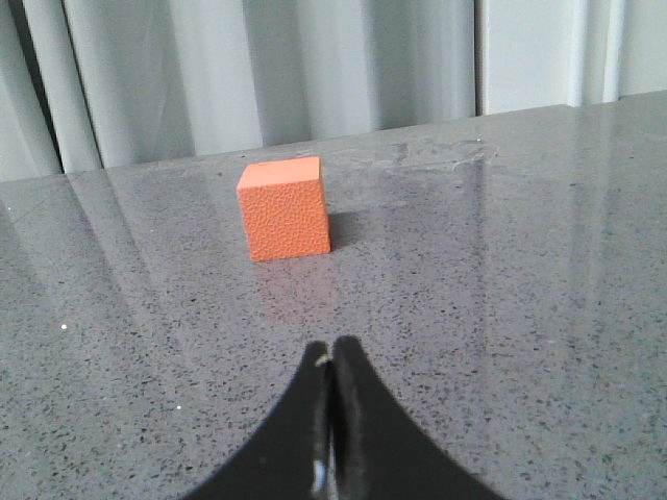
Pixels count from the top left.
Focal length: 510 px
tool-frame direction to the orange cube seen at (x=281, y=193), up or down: Down.
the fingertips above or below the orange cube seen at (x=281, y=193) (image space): Below.
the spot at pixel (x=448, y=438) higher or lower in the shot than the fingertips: Lower.
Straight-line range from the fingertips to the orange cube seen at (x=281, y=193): 24.7 centimetres.
